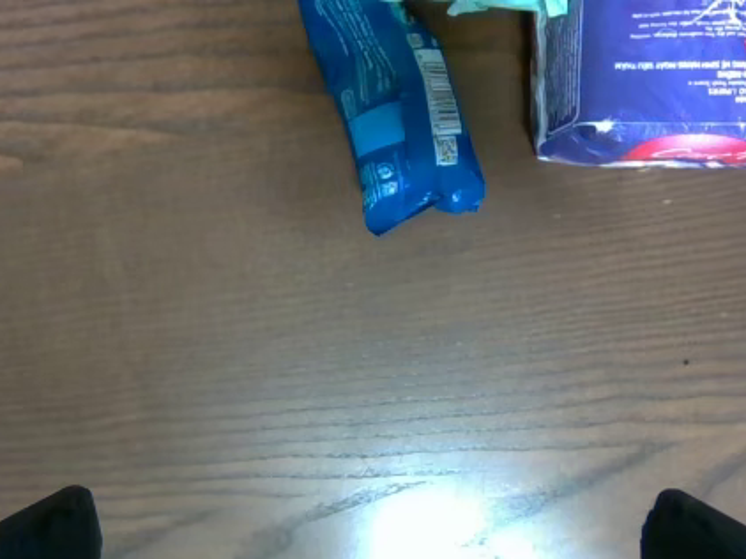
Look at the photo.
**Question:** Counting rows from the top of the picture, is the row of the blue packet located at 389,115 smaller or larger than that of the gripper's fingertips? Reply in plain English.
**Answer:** The row number is smaller for the blue packet located at 389,115.

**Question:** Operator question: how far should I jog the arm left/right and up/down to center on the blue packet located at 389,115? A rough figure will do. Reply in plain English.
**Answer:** Getting the TCP in line with the blue packet located at 389,115 takes 10 mm to the right and 44 mm up.

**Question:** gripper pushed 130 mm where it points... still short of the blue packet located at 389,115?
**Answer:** Yes.

